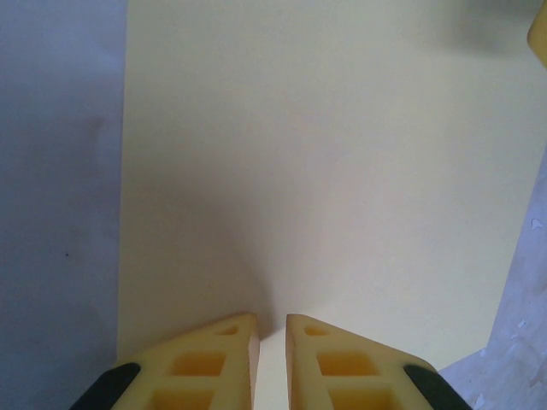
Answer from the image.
How much farther than pixel column 98, row 250 is pixel column 503, row 378 from the camera? Answer in centimeters.
=> 15.4
In this picture, how far from the camera is the grey table at column 60, row 188? Answer in centimeters.
=> 6.1
How much distance separates the camera from pixel column 192, row 51? Answer in centimeters.
=> 6.8
Looking at this photo, what's the depth of pixel column 355, row 282? Answer in centimeters.
=> 11.3
Does pixel column 191, row 341 lie farther from the camera than pixel column 415, row 278? (Y/N)
=> N.
Checking: how far is pixel column 249, row 28 from my camera right now? Answer in centimeters.
=> 7.3
